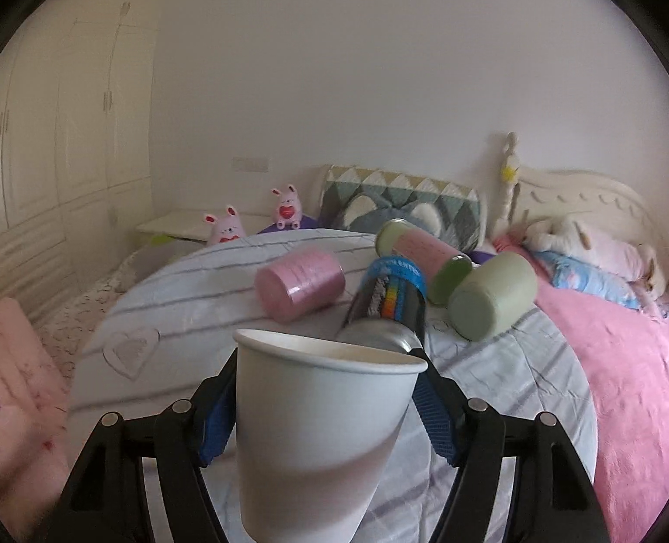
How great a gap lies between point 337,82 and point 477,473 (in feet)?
4.62

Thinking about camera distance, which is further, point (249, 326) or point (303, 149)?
point (303, 149)

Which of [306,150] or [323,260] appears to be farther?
[306,150]

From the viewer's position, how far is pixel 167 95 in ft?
4.26

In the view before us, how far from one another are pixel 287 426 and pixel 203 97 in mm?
1831

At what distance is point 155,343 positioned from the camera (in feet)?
0.64

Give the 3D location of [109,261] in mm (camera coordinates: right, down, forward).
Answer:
(-1568, -93, 1395)

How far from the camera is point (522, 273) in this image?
242 mm

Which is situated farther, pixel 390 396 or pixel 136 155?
pixel 136 155

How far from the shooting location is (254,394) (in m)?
0.07

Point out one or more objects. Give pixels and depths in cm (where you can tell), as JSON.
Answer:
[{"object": "pink blanket", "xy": [628, 361]}, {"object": "pink-and-green tube", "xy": [423, 251], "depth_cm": 29.6}, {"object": "white paper cup", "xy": [320, 435], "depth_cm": 6.8}, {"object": "black can", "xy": [389, 308], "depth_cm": 17.6}, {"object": "striped quilt", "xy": [193, 299], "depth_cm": 26.4}, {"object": "pink cup", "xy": [300, 284], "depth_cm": 23.3}]

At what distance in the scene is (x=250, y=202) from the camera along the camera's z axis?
1483 millimetres

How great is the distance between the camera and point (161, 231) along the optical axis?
1233mm

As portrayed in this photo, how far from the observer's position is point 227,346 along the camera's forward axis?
0.21m

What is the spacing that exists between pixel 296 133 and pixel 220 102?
22.10 inches

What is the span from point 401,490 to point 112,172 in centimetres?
208.8

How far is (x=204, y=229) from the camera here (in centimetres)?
126.5

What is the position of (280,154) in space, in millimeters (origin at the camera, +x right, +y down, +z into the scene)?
(-284, -622, 1312)
